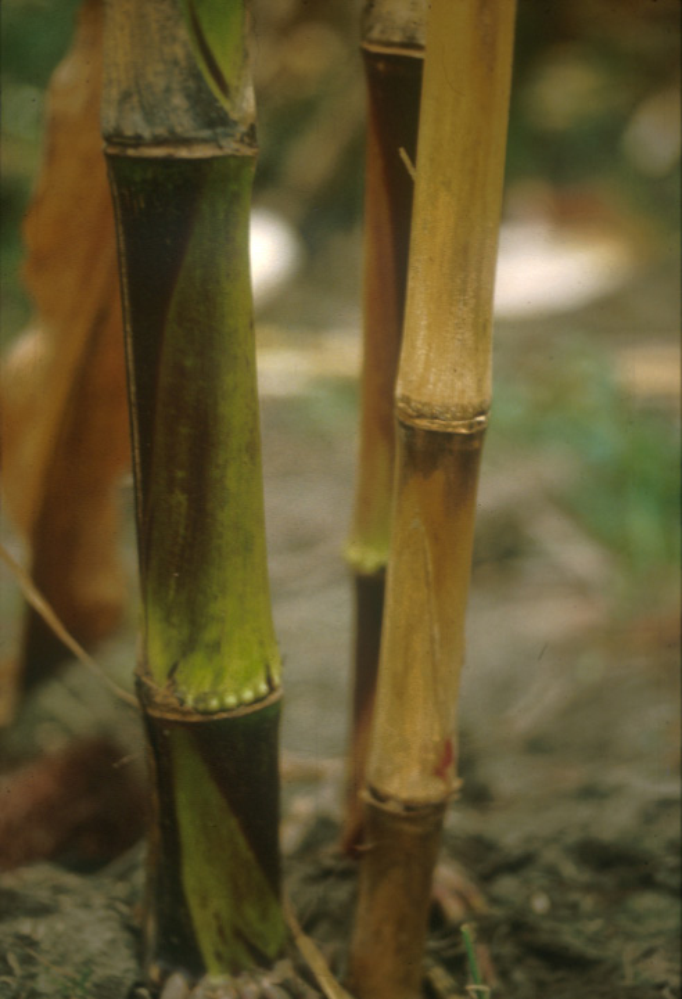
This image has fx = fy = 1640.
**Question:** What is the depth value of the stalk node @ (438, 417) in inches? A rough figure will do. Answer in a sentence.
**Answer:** The stalk node @ (438, 417) lies at roughly 14 inches from the camera.

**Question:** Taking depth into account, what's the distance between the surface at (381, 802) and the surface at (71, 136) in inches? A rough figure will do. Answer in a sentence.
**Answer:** Between the surface at (381, 802) and the surface at (71, 136), the distance is 8 inches.

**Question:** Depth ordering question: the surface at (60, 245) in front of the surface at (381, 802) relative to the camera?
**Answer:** No.

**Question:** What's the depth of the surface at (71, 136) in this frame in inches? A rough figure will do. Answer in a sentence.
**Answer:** Measured from the camera, the surface at (71, 136) is 17 inches away.

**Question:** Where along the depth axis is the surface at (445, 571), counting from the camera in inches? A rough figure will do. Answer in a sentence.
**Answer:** The picture puts the surface at (445, 571) at a depth of 14 inches.

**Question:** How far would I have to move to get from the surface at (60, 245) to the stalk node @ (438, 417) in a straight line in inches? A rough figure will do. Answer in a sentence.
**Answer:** Measured point to point, the surface at (60, 245) and the stalk node @ (438, 417) are 7 inches apart.

